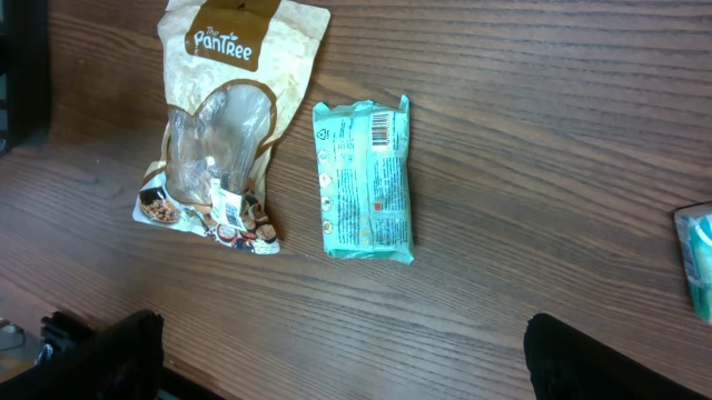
**How far should the jaws open to grab the green wipes packet at (x=362, y=135)?**
Approx. 7.0 cm.

**Can you measure the barcode at (x=382, y=118) to the green wipes packet at (x=362, y=135)?**
Approx. 1.9 cm.

**What depth does the camera see the barcode at (x=382, y=118) at?**
Approx. 26.9 cm.

**Looking at this picture, how long is the green wipes packet at (x=362, y=135)?**
Approx. 12.5 cm.

